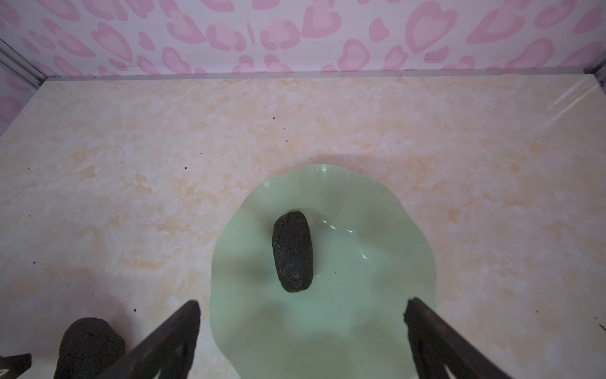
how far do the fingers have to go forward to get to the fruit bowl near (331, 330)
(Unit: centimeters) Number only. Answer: 8
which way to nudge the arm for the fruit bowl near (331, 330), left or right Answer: right
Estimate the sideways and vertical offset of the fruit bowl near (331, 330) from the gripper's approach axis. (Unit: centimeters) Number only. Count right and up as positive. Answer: (4, -15)
